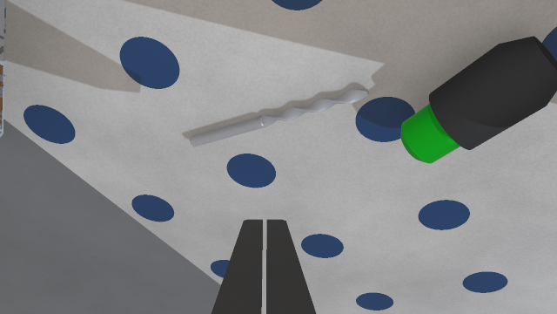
- Is the distance from the camera to the spot at pixel [38, 38] smaller than the distance from the camera to the plug at [483, 99]?
= Nope.
- Which is closest to the camera between the spot at pixel [128, 194] and the spot at pixel [341, 296]?
= spot at pixel [128, 194]
- Which one's nearer, the spot at pixel [282, 168] or the spot at pixel [322, 293]?
= spot at pixel [282, 168]
- I need to know: is the spot at pixel [136, 12] nearer the camera than the spot at pixel [5, 242] is?
= Yep.
- Tell me how far it is between the plug at [483, 99] and the spot at pixel [341, 296]. I need it in inches. Just the number.
= 5.7
